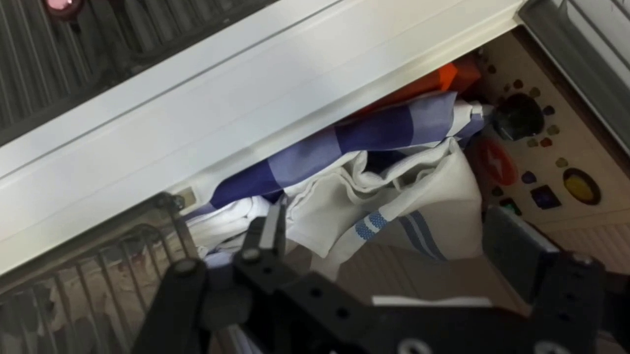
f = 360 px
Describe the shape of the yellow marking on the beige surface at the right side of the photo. It is a rounded oval with a dark border.
What depth would a depth sensor at the camera report for the spot at pixel (161, 157) in cm? 16.6
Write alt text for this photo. A close-up from a gripper's camera shows crumpled blue and white cloths lying beside a white ledge, with a beige surface bearing colorful markings at the right.
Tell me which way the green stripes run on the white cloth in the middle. The stripes on that white cloth are blue, not green, and they run diagonally in the photo.
